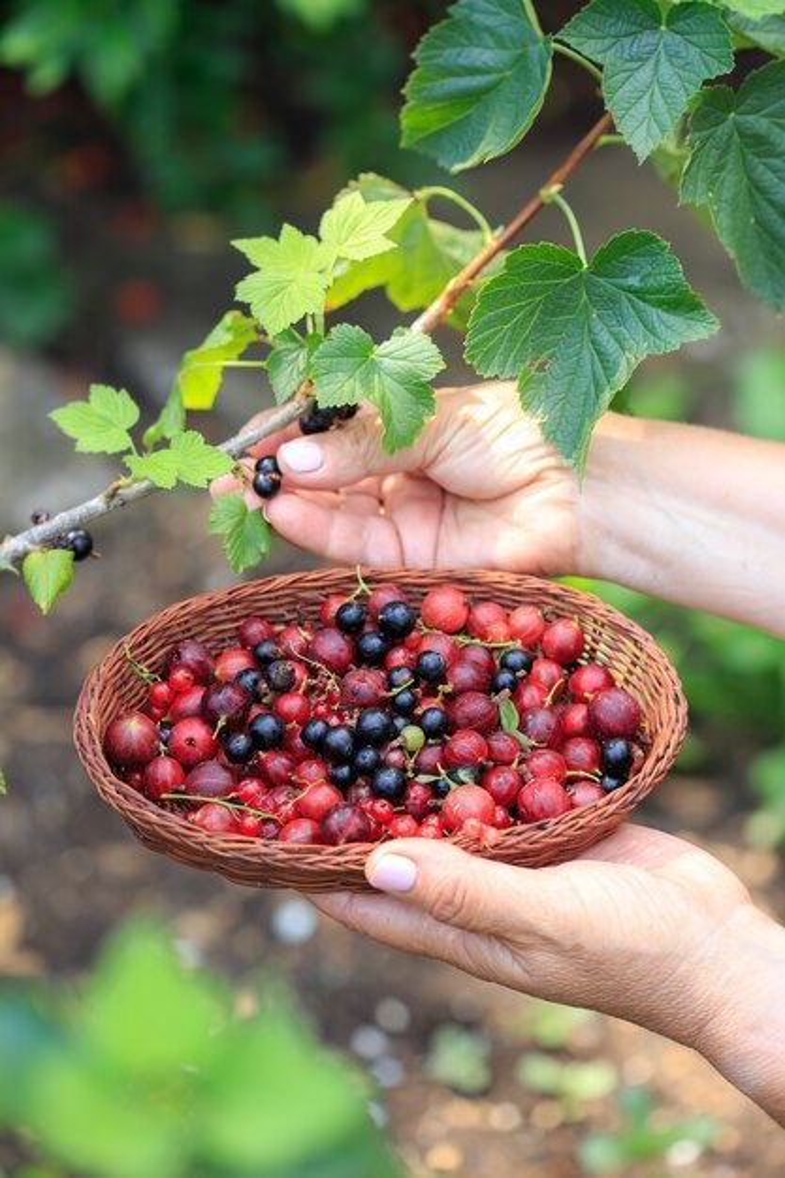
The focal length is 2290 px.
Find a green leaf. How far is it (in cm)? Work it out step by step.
Location: (582, 328)
Opposite edges: (484, 375), (682, 273)
Apparent span = sqrt((682 - 484)^2 + (375 - 273)^2) = 223 px
Physical span: about 7.4 cm
Distance = focal length * physical span / apparent span = 2290 * 7.4 / 223 = 76.0 cm
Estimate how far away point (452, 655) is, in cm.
81.5
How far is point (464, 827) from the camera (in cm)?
74.2
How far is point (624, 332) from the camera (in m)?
0.758
